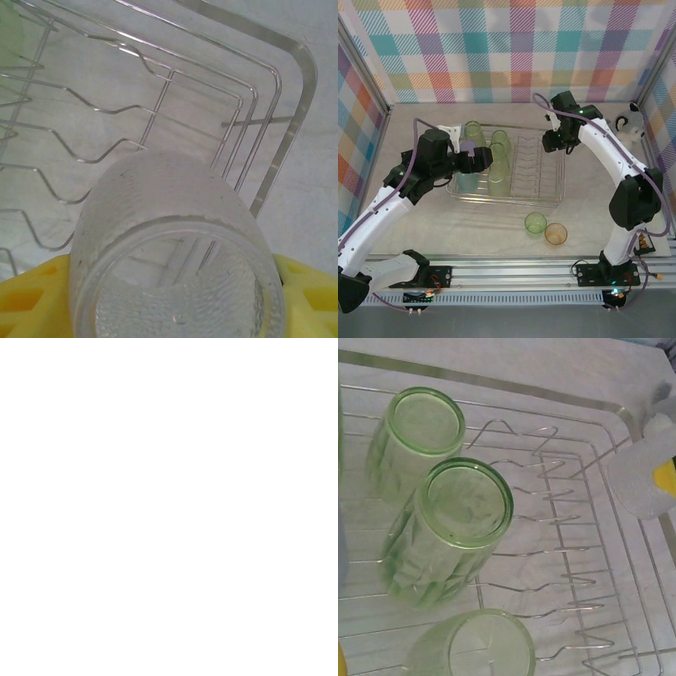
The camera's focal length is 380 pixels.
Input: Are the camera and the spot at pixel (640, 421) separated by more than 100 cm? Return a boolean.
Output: False
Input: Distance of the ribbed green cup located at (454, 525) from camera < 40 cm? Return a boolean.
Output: True
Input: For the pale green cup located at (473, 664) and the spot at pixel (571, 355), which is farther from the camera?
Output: spot at pixel (571, 355)
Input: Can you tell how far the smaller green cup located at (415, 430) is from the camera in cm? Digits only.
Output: 29.4
